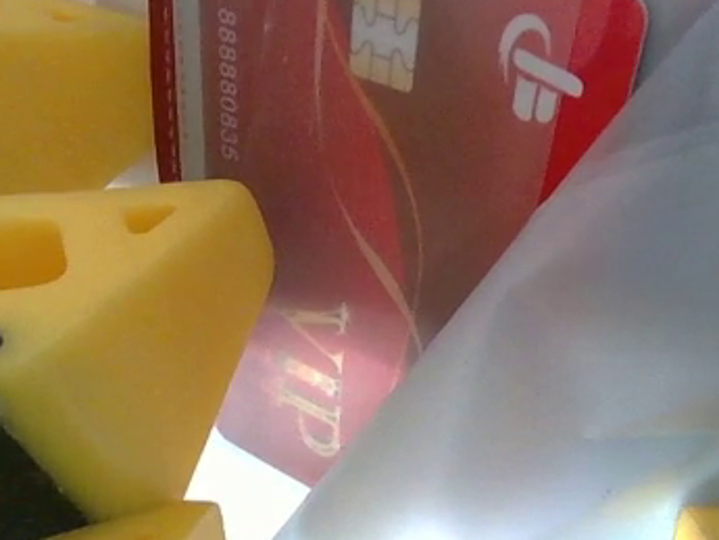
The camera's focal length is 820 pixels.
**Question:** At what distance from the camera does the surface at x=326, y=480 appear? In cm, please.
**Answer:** approximately 10.8 cm

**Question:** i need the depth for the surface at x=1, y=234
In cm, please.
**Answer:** approximately 8.5 cm

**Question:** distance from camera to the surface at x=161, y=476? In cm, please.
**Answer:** approximately 9.0 cm

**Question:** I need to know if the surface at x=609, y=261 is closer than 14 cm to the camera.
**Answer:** yep

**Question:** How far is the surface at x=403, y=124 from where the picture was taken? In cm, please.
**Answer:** approximately 9.5 cm

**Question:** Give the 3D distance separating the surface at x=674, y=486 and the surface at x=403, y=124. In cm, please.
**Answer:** approximately 5.1 cm

